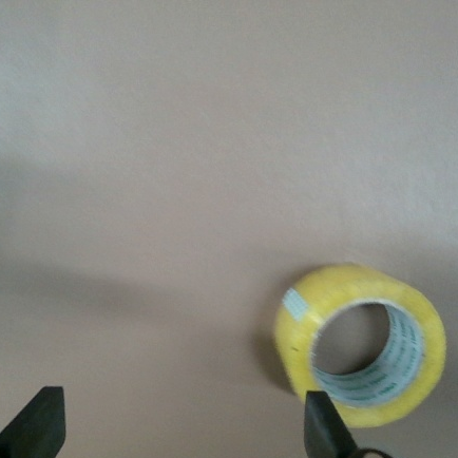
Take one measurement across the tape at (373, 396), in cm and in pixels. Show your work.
True size ≈ 11.9 cm
Opposite edges: (283, 301), (433, 387)
Apparent size = √((433 - 283)² + (387 - 301)²) = 173 px
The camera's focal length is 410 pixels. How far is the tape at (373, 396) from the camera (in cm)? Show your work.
Distance = focal length · true size / apparent size = 410 · 11.9 / 173 = 28.2 cm
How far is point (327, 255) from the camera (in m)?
0.31
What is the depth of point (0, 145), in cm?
29.4
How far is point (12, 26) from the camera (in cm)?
28.0
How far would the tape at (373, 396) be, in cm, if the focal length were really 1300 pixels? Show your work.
Distance = focal length · true size / apparent size = 1300 · 11.9 / 173 = 89.4 cm
